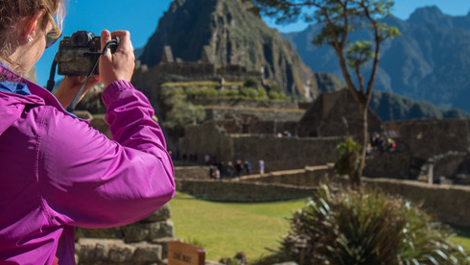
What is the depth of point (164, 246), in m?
6.711
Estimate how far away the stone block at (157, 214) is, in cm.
683.2
